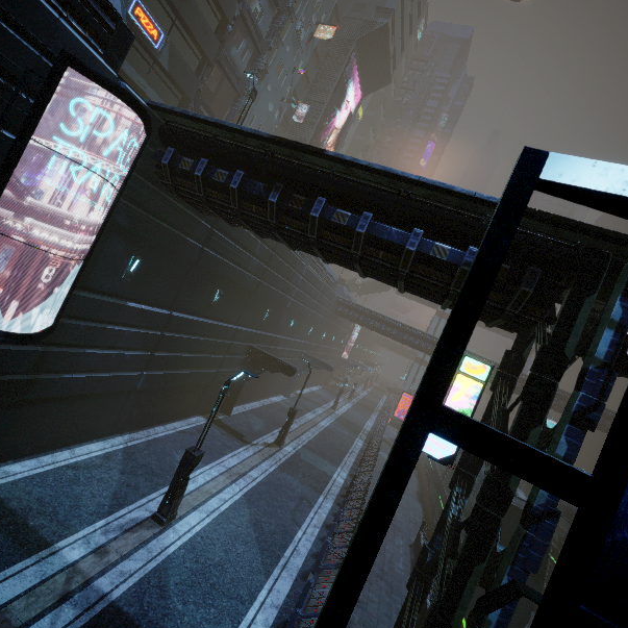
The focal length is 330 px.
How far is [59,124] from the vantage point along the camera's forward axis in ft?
26.8

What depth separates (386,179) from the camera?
8.26 meters

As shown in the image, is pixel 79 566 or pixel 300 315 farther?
pixel 300 315

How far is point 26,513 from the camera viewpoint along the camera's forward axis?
9425 mm

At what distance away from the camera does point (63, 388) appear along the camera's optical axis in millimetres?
11290

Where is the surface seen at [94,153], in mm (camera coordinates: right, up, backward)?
(-6017, 4398, -9120)

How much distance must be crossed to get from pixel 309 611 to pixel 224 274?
13.4 meters

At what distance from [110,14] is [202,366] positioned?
47.8 feet

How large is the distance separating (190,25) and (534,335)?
992 inches

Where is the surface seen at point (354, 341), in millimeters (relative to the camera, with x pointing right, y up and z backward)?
(7747, -5120, -63613)

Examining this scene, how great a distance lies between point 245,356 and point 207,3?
2269 cm

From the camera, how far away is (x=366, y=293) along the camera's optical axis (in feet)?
222

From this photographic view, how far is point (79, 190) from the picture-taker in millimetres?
9178

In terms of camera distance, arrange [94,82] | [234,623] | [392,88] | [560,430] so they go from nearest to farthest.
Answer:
[560,430] → [94,82] → [234,623] → [392,88]

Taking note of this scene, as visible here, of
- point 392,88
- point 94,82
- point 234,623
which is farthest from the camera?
point 392,88

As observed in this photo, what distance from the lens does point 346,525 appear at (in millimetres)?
14908

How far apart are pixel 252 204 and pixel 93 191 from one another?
4.50 m

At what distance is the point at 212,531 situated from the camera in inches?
466

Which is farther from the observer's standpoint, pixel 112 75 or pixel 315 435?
pixel 315 435

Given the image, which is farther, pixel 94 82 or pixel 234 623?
pixel 234 623

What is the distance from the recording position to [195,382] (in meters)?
18.5

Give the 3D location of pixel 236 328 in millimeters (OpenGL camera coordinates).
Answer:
(-4694, -872, -20387)

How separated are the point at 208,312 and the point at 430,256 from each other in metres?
12.5
